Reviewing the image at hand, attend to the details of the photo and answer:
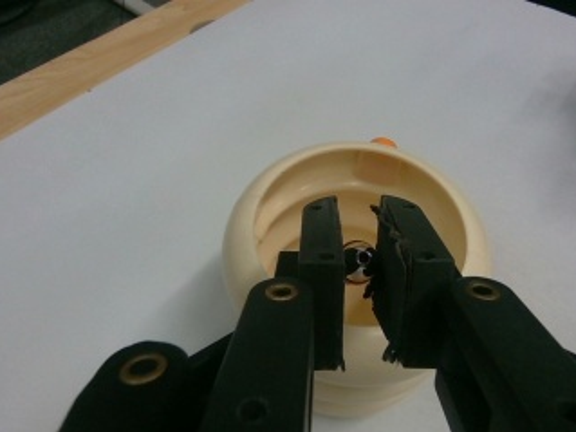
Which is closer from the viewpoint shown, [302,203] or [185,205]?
[302,203]

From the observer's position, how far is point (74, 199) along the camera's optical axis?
0.281 meters

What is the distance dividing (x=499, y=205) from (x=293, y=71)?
21.1 cm

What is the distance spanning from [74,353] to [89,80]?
27.3cm

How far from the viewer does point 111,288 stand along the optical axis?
0.794ft

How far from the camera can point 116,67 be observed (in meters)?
0.398

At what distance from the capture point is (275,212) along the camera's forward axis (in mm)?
170

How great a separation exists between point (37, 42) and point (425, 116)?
5.373 feet

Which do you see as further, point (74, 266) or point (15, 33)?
point (15, 33)

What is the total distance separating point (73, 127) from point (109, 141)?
36mm

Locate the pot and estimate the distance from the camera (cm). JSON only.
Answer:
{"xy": [255, 217], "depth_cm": 14.8}

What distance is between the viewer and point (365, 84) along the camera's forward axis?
0.346 metres

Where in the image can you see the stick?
[360, 262]

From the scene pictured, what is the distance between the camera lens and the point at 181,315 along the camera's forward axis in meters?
0.230

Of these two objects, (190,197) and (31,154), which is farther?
(31,154)

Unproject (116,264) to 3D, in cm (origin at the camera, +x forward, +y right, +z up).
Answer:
(25.1, -10.5, -3.0)

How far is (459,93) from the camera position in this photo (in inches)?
13.23

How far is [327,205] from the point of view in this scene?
11.8 cm

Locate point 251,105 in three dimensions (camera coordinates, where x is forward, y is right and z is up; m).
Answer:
(0.332, -0.030, 0.092)
